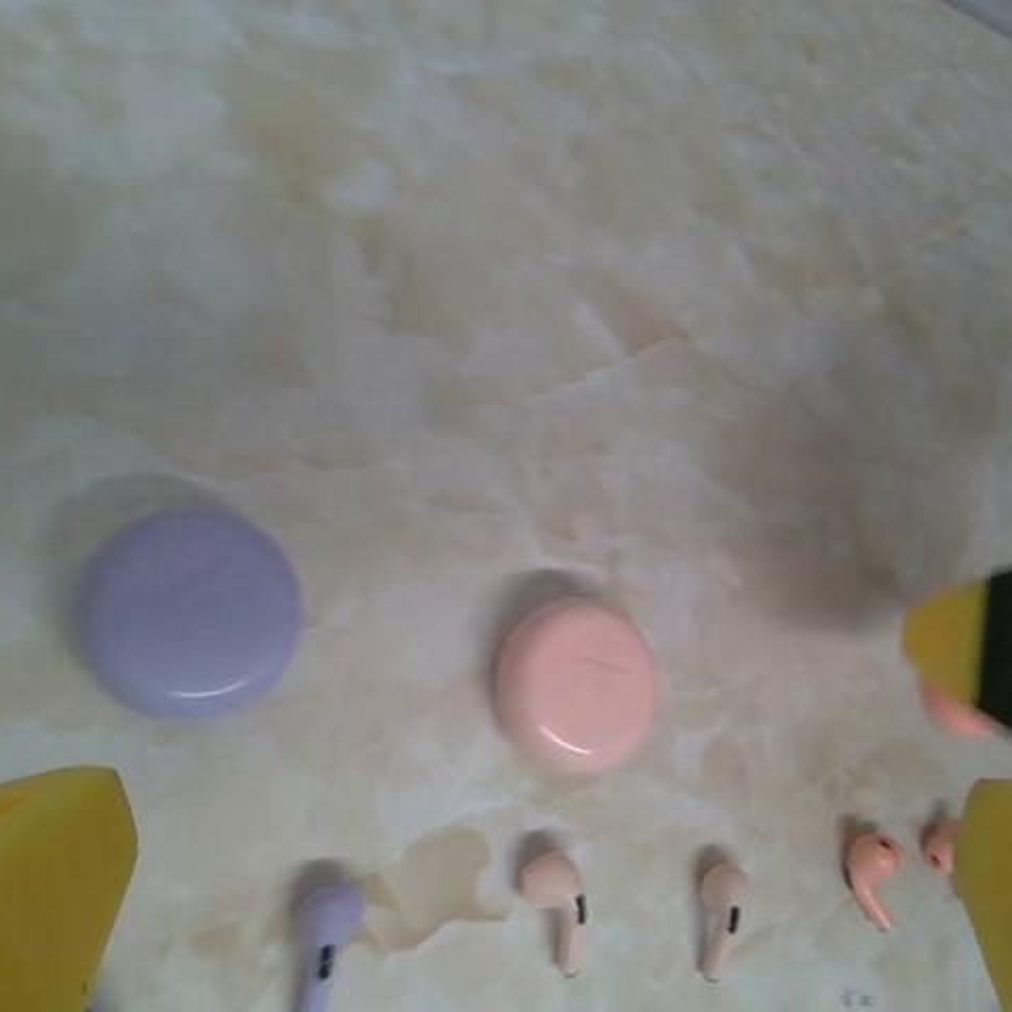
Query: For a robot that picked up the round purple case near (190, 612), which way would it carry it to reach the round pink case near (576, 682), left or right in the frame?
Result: right
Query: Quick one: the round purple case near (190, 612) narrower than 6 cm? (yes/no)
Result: yes
